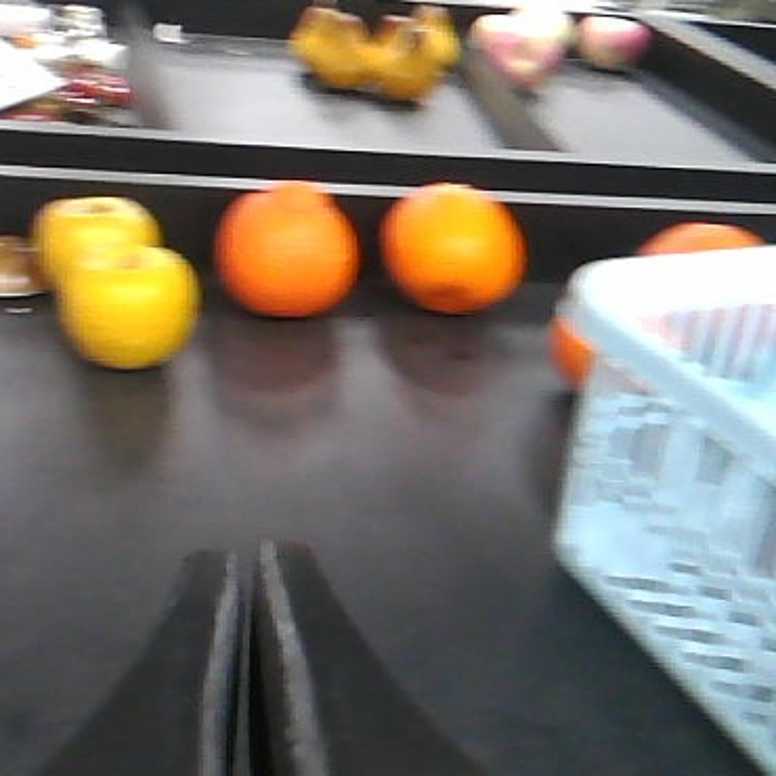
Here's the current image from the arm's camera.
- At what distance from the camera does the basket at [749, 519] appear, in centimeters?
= 40.2
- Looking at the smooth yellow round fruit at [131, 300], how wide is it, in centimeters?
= 8.8
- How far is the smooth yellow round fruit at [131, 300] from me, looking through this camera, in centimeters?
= 63.8
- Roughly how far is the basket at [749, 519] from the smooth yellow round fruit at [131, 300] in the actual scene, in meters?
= 0.367
